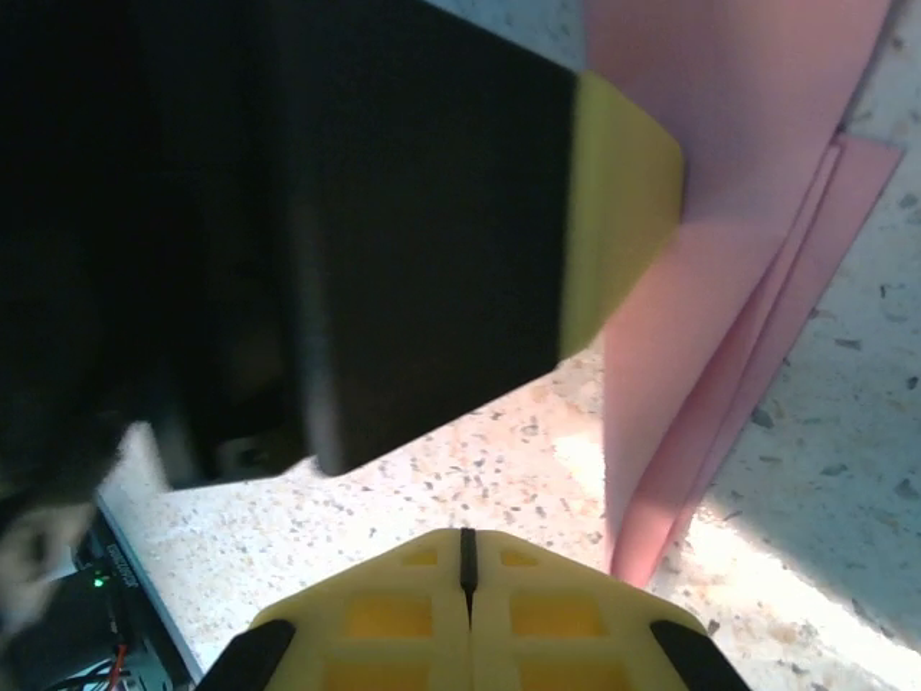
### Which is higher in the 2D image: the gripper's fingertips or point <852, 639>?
The gripper's fingertips.

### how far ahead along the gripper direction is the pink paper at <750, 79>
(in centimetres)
2.9 centimeters.

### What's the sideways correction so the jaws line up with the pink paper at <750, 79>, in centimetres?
4.3 centimeters right.

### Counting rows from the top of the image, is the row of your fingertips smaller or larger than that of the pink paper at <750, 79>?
Larger.

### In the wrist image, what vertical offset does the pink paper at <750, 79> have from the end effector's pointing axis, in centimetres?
7.2 centimeters up.

